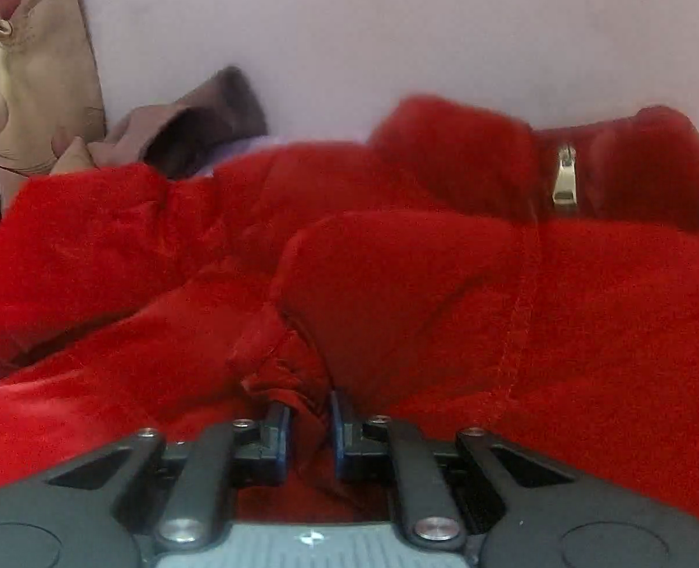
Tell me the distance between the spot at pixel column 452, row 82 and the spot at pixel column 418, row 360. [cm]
28.5 cm.
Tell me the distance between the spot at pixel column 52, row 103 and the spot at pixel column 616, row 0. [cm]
73.0 cm.
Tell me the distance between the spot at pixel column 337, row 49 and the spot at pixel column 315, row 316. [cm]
32.1 cm.
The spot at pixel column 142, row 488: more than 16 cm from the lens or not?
No.
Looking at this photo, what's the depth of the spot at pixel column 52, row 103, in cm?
52.5 cm.
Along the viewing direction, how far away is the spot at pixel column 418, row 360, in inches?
5.3 in.
